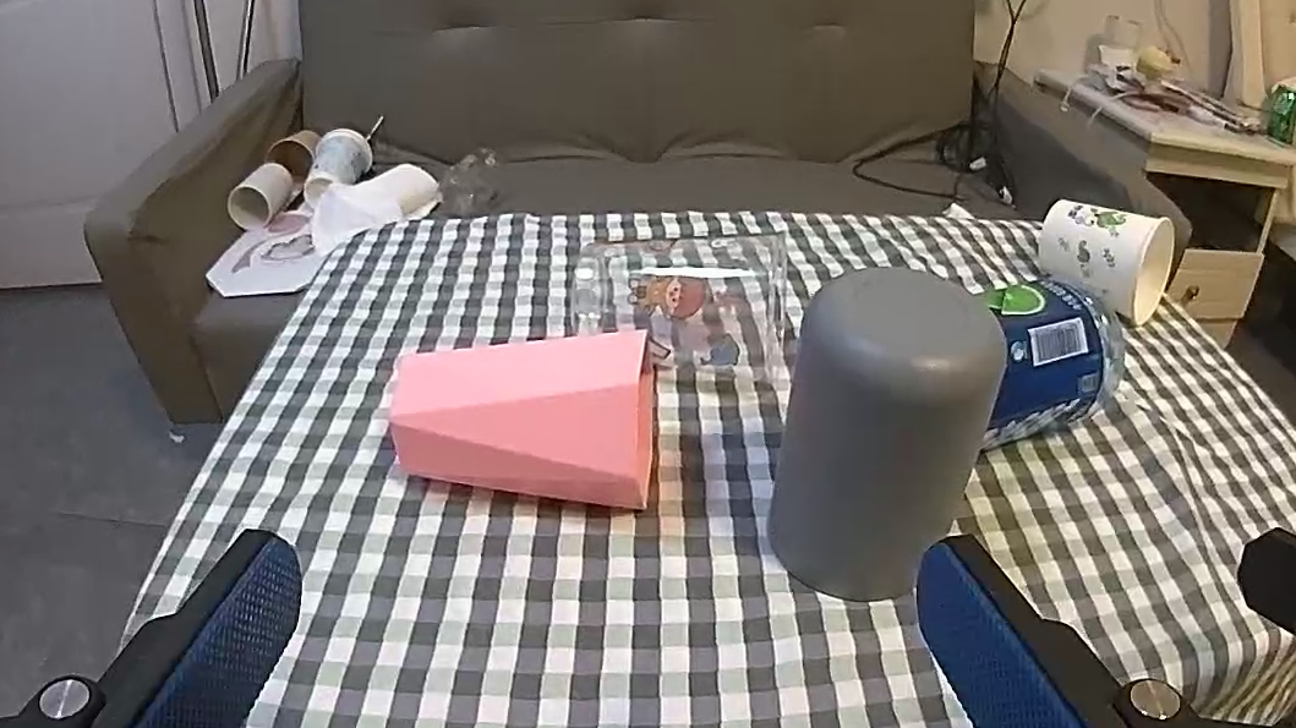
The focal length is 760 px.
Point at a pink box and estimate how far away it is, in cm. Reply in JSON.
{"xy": [550, 417], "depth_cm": 26.8}
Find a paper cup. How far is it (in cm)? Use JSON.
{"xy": [1108, 252], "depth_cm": 39.5}
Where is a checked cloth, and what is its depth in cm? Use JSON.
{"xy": [529, 677], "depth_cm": 22.7}
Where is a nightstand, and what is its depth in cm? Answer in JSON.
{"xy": [1217, 174], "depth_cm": 100.0}
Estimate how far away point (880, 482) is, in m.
0.222
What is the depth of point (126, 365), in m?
1.263
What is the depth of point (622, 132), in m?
1.208
